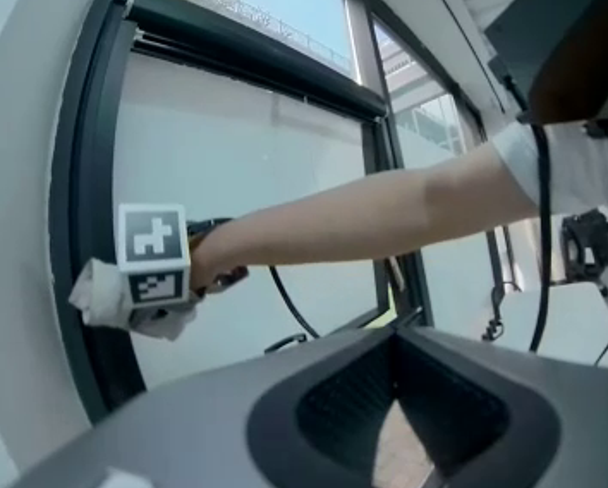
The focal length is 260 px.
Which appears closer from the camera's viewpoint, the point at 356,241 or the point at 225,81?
the point at 356,241

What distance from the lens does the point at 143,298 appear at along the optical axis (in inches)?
10.19

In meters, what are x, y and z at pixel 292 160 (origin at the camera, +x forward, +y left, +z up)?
(0.638, 0.033, 0.207)

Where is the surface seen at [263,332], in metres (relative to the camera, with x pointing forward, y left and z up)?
(0.565, 0.089, -0.187)

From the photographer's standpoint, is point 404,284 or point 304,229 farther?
point 404,284

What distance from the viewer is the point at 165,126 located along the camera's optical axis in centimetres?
46.8

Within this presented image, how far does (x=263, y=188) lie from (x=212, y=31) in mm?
353

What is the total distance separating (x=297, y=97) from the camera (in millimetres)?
640

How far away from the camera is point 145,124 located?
44.4 centimetres

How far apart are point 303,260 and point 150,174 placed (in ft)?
1.18

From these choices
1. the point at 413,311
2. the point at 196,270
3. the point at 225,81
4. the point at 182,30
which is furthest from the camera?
the point at 413,311

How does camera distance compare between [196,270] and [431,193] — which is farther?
[196,270]

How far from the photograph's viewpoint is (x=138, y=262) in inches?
8.82

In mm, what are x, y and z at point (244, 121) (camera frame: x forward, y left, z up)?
(568, 147, 276)

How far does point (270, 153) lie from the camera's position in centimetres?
60.2

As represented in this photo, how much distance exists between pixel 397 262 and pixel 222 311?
500mm

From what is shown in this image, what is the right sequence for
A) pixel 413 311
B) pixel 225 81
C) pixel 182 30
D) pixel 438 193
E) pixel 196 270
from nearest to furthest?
pixel 438 193 < pixel 196 270 < pixel 182 30 < pixel 225 81 < pixel 413 311

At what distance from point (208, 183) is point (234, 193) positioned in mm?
57

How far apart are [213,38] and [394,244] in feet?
1.79

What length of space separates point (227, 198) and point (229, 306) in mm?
216

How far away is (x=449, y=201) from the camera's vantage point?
211mm

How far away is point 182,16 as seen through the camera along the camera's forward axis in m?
0.39

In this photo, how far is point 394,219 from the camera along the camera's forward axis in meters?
0.23
